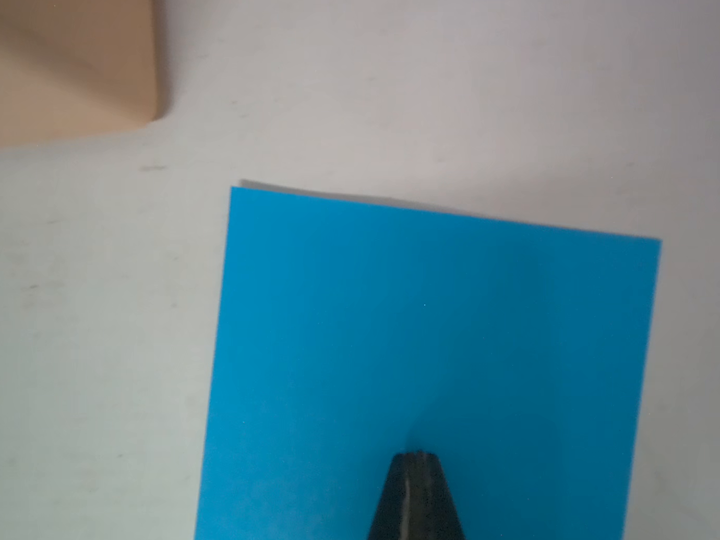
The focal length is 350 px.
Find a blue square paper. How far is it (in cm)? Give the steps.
Position in the image: (454, 336)
Opposite edges: (212, 387), (634, 432)
Size in pixels = sqrt((634 - 212)^2 + (432 - 387)^2) = 424 px
True size: about 11.1 cm
Distance from the camera = focal length * true size / size in pixels = 350 * 11.1 / 424 = 9.2 cm
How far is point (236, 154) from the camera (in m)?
0.095
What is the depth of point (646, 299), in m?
0.088
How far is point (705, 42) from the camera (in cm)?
8.6
